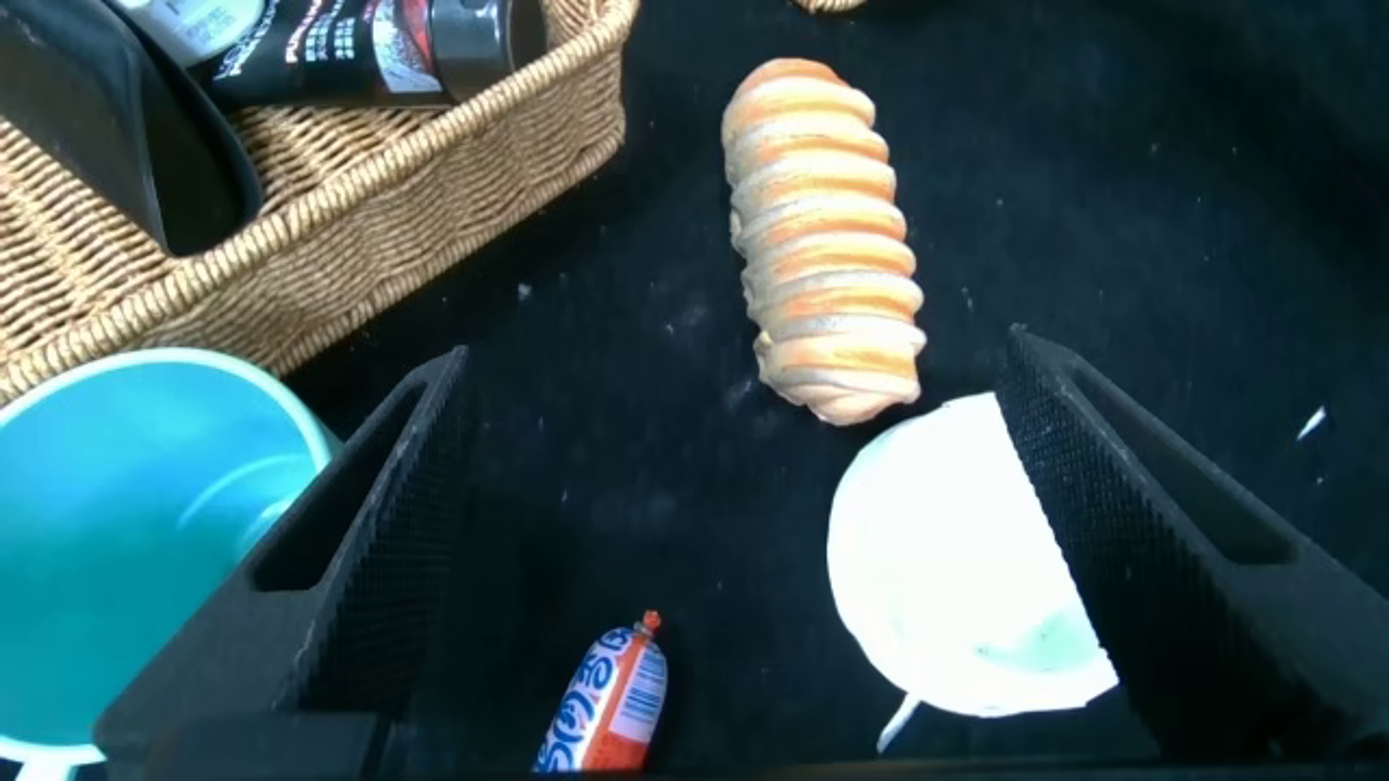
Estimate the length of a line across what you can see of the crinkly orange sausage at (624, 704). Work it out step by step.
True size ~ 2.7 cm
Opposite edges: (571, 681), (659, 720)
Size in the image = sqrt((659 - 571)**2 + (720 - 681)**2) = 96 px
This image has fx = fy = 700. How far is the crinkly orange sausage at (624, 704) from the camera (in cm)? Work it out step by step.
Depth = focal length * true size / size in the image = 700 * 2.7 / 96 = 19.7 cm
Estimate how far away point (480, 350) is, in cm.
25.6
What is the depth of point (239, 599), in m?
0.072
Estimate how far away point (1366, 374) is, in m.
0.288
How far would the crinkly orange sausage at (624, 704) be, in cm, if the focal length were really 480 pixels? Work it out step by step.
Depth = focal length * true size / size in the image = 480 * 2.7 / 96 = 13.5 cm
